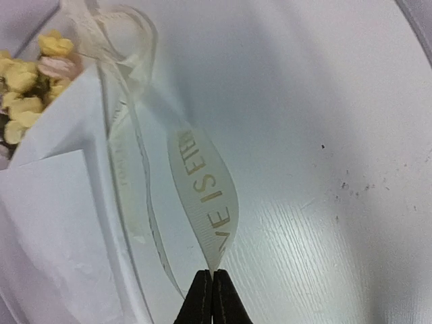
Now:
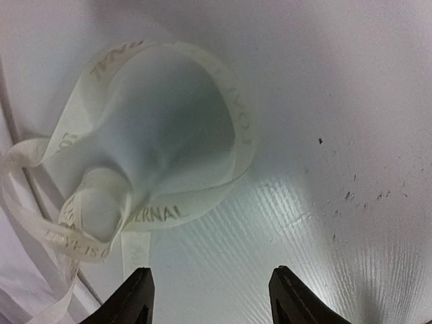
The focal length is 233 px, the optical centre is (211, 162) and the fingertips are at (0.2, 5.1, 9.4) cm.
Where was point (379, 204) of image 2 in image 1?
[366, 193]
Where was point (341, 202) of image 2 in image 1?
[340, 190]
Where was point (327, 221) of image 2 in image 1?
[330, 204]
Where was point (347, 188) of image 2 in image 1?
[343, 180]
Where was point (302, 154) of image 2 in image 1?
[310, 155]
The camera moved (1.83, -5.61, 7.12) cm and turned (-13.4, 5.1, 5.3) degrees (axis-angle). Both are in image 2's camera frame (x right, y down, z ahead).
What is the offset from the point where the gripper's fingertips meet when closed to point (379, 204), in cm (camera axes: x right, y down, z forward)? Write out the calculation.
Match in image 1: (366, 193)
Lens distortion: large, but it mostly cancels out here
Corrected for the turn = (366, 193) rotated by (13.4, -5.1, -5.3) degrees = (338, 125)
Parallax in y = 125 - 204 = -79 px
Pixels from centre = 125 - 162 = -37 px
Depth = (focal length * move down - pixels from centre * move ahead) / parallax = (233 * (-5.61) - (-37) * 7.12) / (-79) = (-1307.13 - (-263.44)) / (-79) = -1043.69 / (-79) = 13.2 cm
Right of the camera ~ 11.7 cm
Down from the camera ~ 3.0 cm
From the fingertips = (right, down, depth) - fingertips = (11.7, 3.0, 13.2) - (0.2, 5.1, 9.4) = (11.5, -2.1, 3.8) cm
Between the fingers? no
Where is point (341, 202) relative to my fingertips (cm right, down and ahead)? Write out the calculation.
Match in image 1: (340, 190)
Lens distortion: large, but it mostly cancels out here
Corrected for the turn = (340, 190) rotated by (13.4, -5.1, -5.3) degrees = (314, 125)
Parallax in y = 125 - 202 = -77 px
Pixels from centre = 125 - 162 = -37 px
Depth = (focal length * move down - pixels from centre * move ahead) / parallax = (233 * (-5.61) - (-37) * 7.12) / (-77) = (-1307.13 - (-263.44)) / (-77) = -1043.69 / (-77) = 13.6 cm
Right of the camera ~ 8.7 cm
Down from the camera ~ 2.7 cm
From the fingertips = (right, down, depth) - fingertips = (8.7, 2.7, 13.6) - (0.2, 5.1, 9.4) = (8.5, -2.4, 4.2) cm
Between the fingers? no
